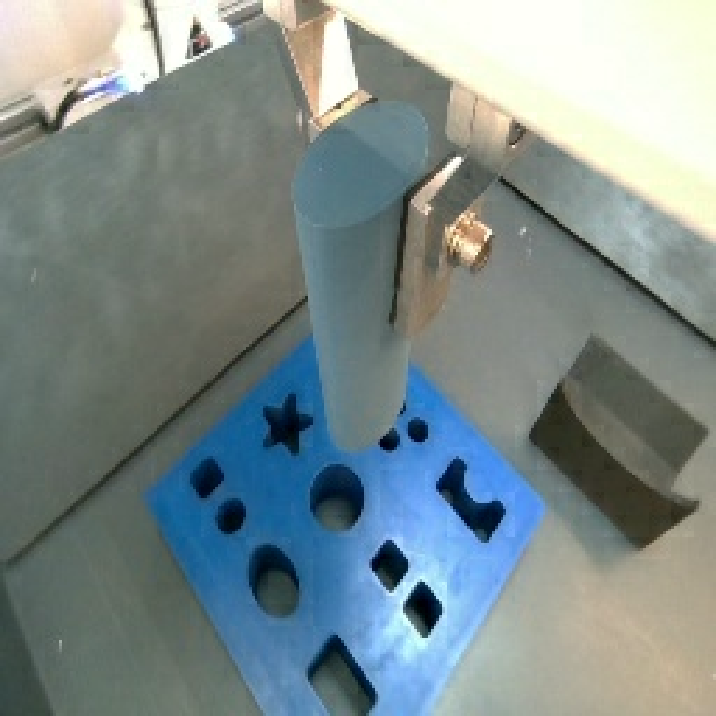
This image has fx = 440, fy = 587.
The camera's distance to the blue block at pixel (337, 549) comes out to 0.332 m.
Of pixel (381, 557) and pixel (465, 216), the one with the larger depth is pixel (381, 557).
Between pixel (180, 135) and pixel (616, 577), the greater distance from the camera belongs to pixel (180, 135).
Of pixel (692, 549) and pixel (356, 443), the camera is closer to pixel (356, 443).
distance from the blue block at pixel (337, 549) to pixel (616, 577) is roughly 0.250 m
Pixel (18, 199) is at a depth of 0.395 m.
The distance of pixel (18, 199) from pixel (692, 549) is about 0.656 m.
